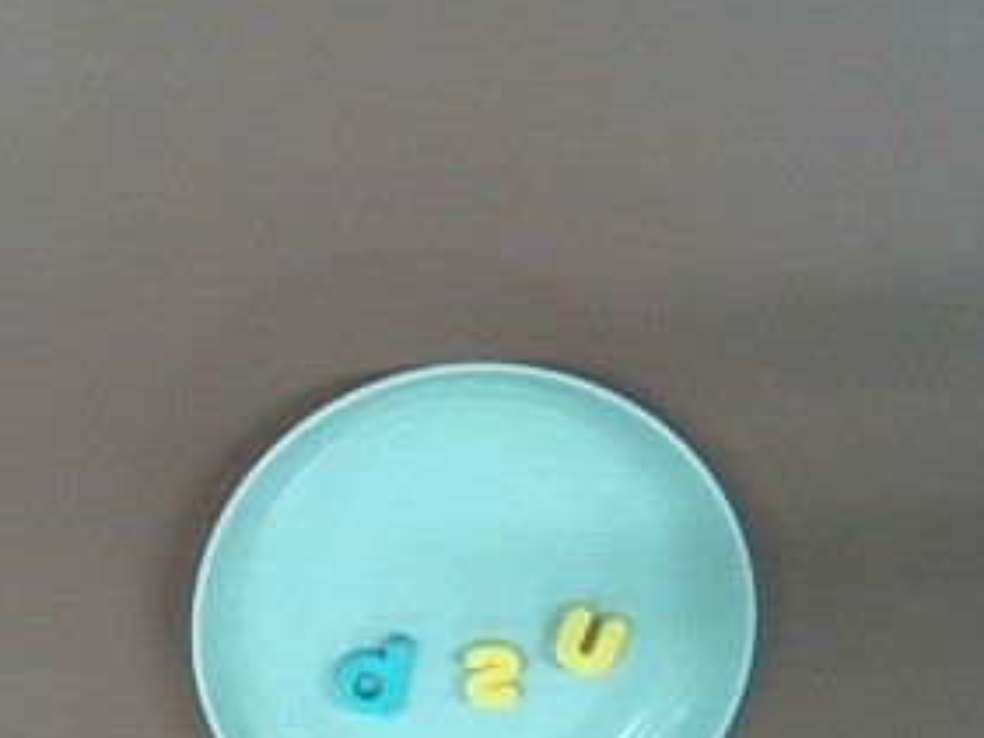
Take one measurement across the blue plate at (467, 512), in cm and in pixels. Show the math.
Actual span ≈ 19.7 cm
Edges: (194, 624), (754, 624)
Span in pixels = 754 - 194 = 560 px
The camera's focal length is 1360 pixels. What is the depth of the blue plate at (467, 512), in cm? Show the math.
Depth = focal length * actual span / span in pixels = 1360 * 19.7 / 560 = 47.8 cm
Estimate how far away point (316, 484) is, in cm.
47.7
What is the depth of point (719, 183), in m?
0.46
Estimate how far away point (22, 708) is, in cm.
50.7
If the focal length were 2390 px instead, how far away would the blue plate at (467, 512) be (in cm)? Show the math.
Depth = focal length * actual span / span in pixels = 2390 * 19.7 / 560 = 84.1 cm
